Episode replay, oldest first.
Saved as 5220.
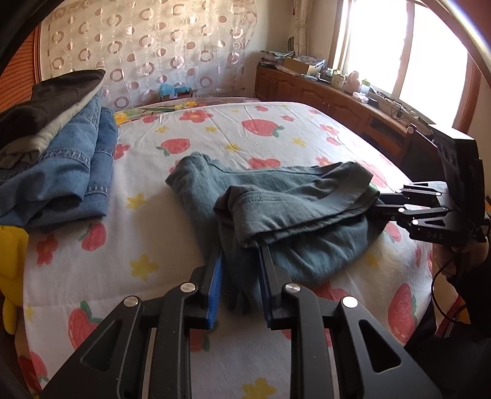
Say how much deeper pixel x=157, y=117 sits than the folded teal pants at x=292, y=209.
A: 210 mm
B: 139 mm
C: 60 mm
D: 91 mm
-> A
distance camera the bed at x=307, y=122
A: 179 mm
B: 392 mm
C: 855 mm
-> B
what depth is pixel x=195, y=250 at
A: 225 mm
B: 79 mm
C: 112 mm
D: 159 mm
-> D
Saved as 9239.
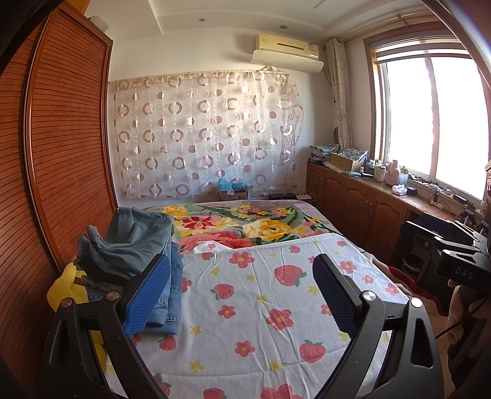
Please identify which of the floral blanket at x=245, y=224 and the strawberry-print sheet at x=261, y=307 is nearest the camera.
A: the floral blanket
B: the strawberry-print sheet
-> B
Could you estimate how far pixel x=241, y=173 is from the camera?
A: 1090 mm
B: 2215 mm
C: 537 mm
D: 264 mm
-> B
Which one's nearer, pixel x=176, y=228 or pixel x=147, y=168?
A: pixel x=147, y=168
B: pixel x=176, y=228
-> B
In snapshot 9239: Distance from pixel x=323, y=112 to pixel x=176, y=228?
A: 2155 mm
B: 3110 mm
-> A
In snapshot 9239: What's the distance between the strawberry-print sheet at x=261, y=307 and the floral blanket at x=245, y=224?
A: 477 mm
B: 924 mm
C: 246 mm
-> B
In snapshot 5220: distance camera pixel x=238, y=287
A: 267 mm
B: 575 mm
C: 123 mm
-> C
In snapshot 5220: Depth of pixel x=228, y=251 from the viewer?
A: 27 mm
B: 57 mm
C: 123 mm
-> C
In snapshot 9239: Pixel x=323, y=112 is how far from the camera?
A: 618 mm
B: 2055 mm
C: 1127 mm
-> B
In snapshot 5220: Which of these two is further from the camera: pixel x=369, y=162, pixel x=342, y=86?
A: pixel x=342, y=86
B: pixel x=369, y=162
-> A
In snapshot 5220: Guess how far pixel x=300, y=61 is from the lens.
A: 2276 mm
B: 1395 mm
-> B
